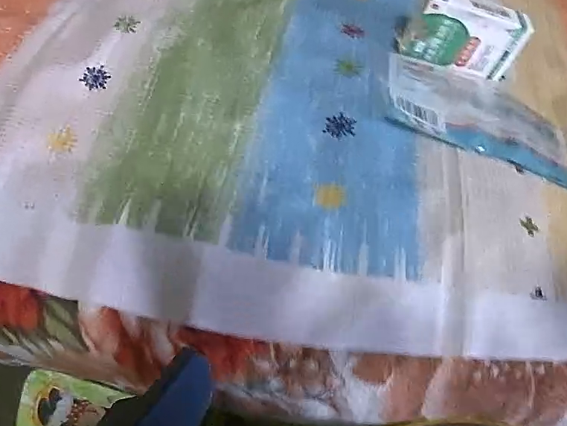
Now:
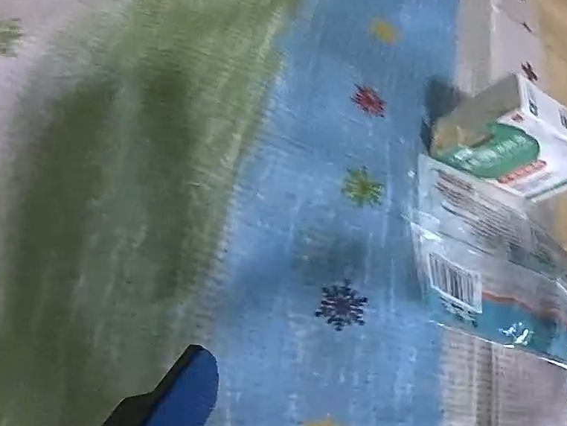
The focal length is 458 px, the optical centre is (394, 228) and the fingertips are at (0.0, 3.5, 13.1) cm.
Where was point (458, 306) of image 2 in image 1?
[424, 126]
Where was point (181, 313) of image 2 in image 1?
[239, 127]
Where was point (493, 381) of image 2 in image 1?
[460, 170]
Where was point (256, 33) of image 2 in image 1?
[274, 5]
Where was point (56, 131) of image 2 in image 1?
[164, 60]
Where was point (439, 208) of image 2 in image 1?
[404, 77]
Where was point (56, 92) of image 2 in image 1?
[163, 45]
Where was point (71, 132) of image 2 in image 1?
[172, 60]
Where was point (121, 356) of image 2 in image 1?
[204, 145]
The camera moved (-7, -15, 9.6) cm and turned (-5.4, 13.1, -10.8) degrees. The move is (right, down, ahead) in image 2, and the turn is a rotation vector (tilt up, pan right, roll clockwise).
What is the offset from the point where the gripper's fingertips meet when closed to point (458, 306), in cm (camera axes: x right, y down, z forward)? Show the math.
Same point in image 1: (424, 126)
Lens distortion: small
Corrected for the turn = (424, 126) rotated by (5.4, -13.1, 10.8) degrees = (342, 77)
Shift in y = 77 - 306 = -229 px
Pixels from centre = 77 - 228 = -151 px
Depth = (focal length * move down - pixels from centre * move ahead) / shift = (458 * (-15) - (-151) * 9.6) / (-229) = (-6870 - (-1449.6)) / (-229) = -5420.4 / (-229) = 23.7 cm
Right of the camera = (x - centre x) * depth / focal length = (458 - 394) * 23.7 / 458 = 3.3 cm
Down from the camera = (y - centre y) * depth / focal length = (306 - 228) * 23.7 / 458 = 4.0 cm
Offset = (right, down, depth) - fingertips = (3.3, 4.0, 23.7) - (0.0, 3.5, 13.1) = (3.3, 0.5, 10.6) cm
Is that point where the fingertips would close? no
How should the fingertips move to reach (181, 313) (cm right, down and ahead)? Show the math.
Same point in image 1: (239, 127)
Lens distortion: too large to triangulate
Depth: about 15.7 cm
Right of the camera: about -8.0 cm
Down from the camera: about 3.2 cm
Offset = (right, down, depth) - fingertips = (-8.0, 3.2, 15.7) - (0.0, 3.5, 13.1) = (-8.0, -0.3, 2.6) cm
Is that point where the fingertips would close? no
